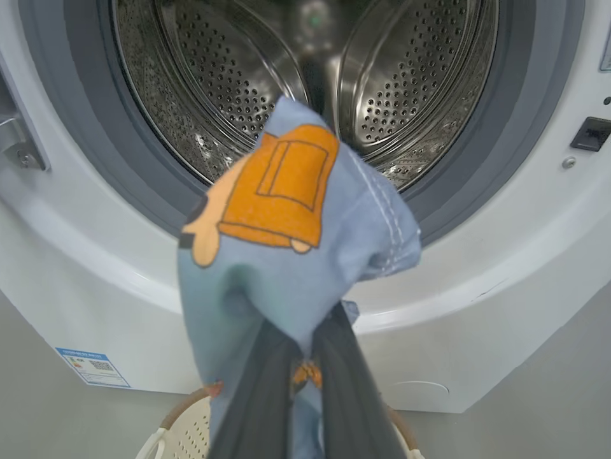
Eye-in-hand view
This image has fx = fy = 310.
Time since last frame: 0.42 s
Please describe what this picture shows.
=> A gripper holds up a blue cloth with an orange cartoon print in front of an open white front-loading washing machine, with a basket below.
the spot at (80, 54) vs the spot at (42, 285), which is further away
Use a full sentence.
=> Measured from the camera, the farther of the spot at (80, 54) and the spot at (42, 285) is the spot at (42, 285).
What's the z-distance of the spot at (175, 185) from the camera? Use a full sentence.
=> The camera's distance to the spot at (175, 185) comes out to 10 inches.
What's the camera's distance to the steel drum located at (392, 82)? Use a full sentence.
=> From the lens, the steel drum located at (392, 82) is about 17 inches away.
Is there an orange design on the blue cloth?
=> Yes, the blue cloth has an orange design on it.
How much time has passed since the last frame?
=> 0.42 s
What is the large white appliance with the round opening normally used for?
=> It is normally used for washing clothes and other laundry.
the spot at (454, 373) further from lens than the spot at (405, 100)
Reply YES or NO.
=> NO
